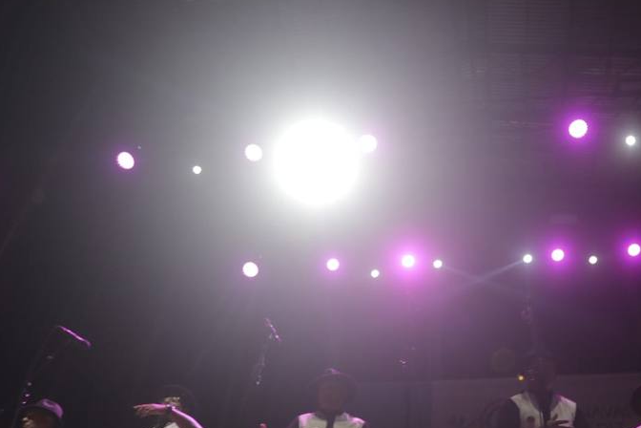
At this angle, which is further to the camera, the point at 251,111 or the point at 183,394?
the point at 251,111

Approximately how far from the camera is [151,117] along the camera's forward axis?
25.2ft

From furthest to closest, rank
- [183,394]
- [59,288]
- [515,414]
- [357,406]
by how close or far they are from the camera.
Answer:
[357,406] > [59,288] > [183,394] > [515,414]

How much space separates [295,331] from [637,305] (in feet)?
15.2

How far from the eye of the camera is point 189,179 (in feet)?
26.1

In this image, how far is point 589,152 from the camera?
7420 millimetres

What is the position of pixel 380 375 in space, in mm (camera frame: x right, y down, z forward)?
(813, 2184, 8035)

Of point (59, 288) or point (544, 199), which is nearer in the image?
point (59, 288)

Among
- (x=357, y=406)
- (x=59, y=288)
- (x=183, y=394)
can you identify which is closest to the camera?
(x=183, y=394)

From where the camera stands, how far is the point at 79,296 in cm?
667

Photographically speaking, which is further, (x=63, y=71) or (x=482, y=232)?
(x=482, y=232)

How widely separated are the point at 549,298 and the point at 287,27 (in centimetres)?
475

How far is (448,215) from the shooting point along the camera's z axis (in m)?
8.56

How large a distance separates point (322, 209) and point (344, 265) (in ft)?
2.82

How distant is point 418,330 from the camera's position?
27.1ft

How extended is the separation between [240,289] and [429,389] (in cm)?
275

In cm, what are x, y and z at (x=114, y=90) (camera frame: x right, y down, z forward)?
(-208, -125, 726)

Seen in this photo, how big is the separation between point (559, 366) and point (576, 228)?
192cm

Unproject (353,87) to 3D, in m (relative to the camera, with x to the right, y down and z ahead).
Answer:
(0.45, -1.47, 7.57)

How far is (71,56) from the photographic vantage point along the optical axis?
687 centimetres

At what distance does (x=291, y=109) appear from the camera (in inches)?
307

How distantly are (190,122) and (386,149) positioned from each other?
2377 mm

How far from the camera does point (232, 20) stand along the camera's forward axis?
718 centimetres
